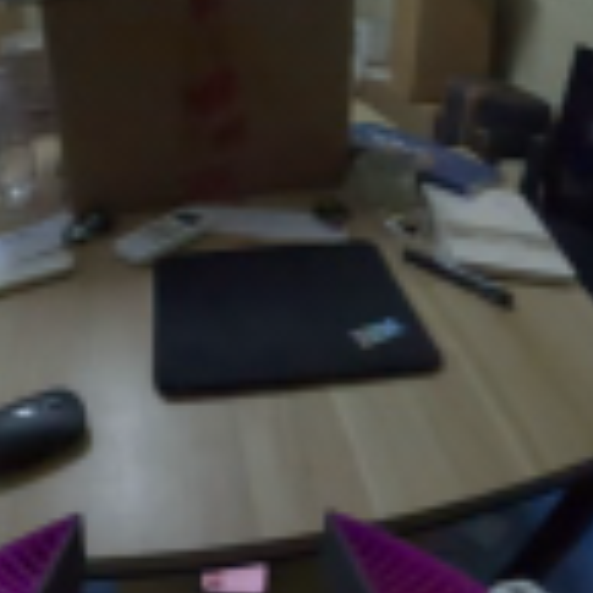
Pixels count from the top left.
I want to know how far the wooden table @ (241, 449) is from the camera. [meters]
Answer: 0.383m.
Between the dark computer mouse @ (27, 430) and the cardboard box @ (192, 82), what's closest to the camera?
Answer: The dark computer mouse.
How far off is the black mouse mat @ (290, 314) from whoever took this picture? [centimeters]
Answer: 51.3cm.
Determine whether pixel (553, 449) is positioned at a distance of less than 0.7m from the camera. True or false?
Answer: True.
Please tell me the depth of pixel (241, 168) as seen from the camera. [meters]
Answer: 0.726m.
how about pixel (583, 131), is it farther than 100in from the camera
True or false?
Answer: False.
